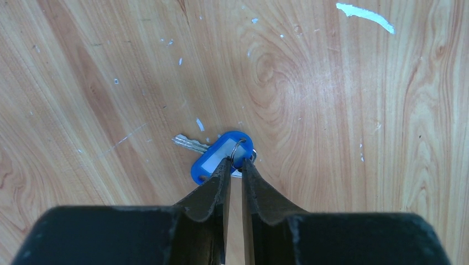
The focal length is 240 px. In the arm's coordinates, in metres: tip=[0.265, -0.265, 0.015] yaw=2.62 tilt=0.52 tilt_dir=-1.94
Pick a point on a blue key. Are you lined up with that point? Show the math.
Blue key: at (219, 151)
Spot straight below the gripper: (237, 158)
Gap right in the image: about -0.012 m
Gap up in the image: about 0.006 m
Image right, in the arm's axes = (cos(yaw), sin(yaw)) = (cos(2.62), sin(2.62)) = (-0.867, 0.498)
Image up, in the arm's axes = (-sin(yaw), cos(yaw)) = (-0.498, -0.867)
Move = gap right * image right + gap up * image up = -0.012 * (-0.867, 0.498) + 0.006 * (-0.498, -0.867) = (0.007, -0.011) m
Goal = tip + move = (0.265, -0.265) + (0.007, -0.011) = (0.272, -0.276) m
Length of the move = sqrt(0.007^2 + (-0.011)^2) = 0.013 m
Lined up (within 0.02 m)? 0.013 < 0.02, so yes
